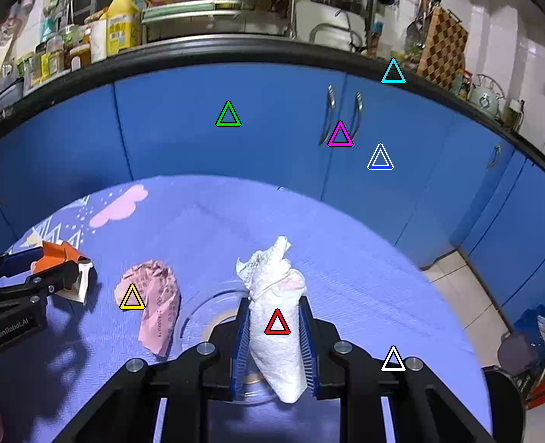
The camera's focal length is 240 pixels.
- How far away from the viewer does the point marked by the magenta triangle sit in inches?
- 16.4in.
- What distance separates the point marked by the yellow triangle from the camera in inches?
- 5.9in.
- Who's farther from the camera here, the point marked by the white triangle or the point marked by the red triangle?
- The point marked by the white triangle.
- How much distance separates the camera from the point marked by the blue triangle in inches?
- 18.8in.
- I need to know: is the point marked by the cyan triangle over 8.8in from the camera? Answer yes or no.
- Yes.
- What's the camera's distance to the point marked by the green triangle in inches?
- 13.3in.
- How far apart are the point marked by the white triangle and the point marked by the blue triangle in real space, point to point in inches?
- 17.7in.
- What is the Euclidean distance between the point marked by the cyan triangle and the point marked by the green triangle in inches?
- 12.9in.
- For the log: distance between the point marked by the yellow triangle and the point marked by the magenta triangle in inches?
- 16.6in.
